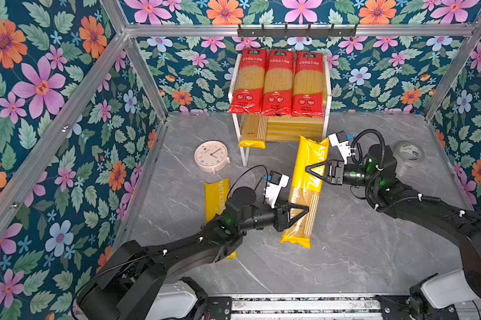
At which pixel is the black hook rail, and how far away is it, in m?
(263, 32), 0.936 m
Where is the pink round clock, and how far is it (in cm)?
(212, 155), 105.8 cm
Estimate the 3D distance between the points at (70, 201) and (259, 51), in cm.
69.3
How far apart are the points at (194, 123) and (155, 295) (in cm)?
84.9
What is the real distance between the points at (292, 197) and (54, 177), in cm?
60.5
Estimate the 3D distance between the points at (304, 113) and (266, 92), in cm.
13.5
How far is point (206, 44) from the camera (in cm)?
101.2
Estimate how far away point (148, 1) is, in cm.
88.5
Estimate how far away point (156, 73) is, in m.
1.11
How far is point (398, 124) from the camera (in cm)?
120.0
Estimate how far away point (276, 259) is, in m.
0.85
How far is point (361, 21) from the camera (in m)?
0.94
